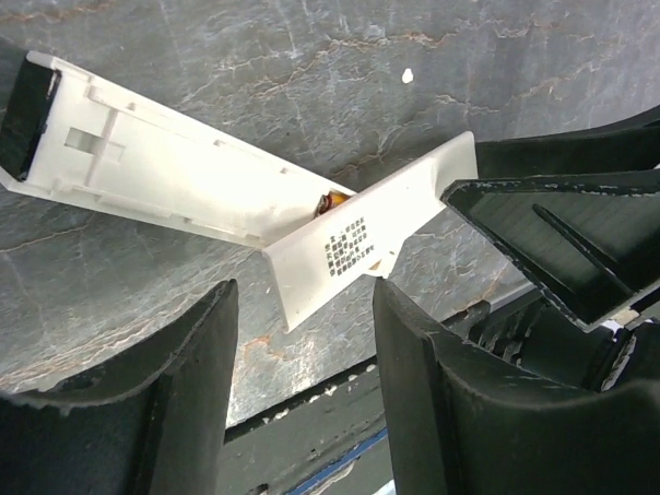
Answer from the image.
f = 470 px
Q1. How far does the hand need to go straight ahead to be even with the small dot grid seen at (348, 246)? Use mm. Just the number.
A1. 23

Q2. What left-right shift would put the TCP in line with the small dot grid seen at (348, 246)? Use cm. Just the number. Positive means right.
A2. 1.5

